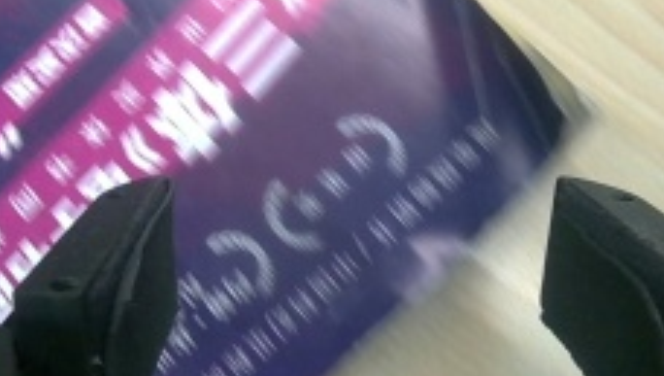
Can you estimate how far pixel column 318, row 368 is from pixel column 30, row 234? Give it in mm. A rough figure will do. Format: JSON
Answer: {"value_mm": 63}
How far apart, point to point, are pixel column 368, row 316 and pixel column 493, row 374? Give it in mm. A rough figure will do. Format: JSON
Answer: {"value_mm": 28}
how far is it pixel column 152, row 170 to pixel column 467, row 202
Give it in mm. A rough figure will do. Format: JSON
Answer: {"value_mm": 65}
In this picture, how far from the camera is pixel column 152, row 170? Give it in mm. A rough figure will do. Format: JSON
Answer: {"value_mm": 128}
